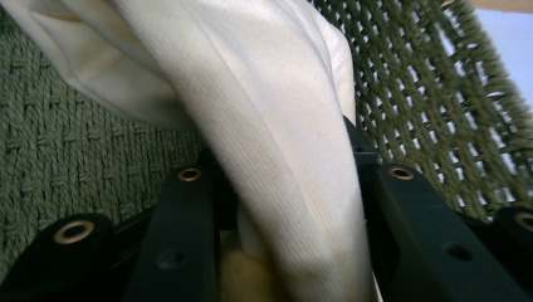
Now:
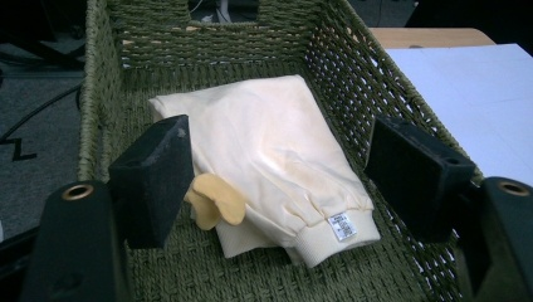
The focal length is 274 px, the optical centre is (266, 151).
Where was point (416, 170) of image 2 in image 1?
on the gripper
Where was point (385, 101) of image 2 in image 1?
[451, 126]
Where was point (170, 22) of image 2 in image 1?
out of view
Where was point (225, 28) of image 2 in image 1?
out of view
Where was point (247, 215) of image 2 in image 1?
out of view
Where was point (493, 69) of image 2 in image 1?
out of view
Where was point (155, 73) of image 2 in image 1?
out of view
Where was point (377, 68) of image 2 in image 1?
[452, 59]
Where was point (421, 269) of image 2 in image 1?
out of view
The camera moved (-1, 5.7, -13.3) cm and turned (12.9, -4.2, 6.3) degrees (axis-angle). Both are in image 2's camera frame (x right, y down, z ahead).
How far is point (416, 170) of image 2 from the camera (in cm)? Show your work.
Match in image 1: it moves with the camera, so can't triangulate
Estimated depth ≈ 8.3 cm
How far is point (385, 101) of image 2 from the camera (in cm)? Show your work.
Match in image 1: (451, 126)
Lens distortion: small
Without the rotation = (451, 126) rotated by (-12.9, 4.2, -6.3) degrees = (480, 166)
Disparity in x = 480 - 385 = 95 px
Pixels from centre = 480 - 266 = 214 px
Depth = (focal length × move right - pixels from centre × move ahead) / disparity = (274 × (-1) - 214 × (-13.3)) / 95 = (-274 - (-2846.2)) / 95 = 2572.2 / 95 = 27.1 cm
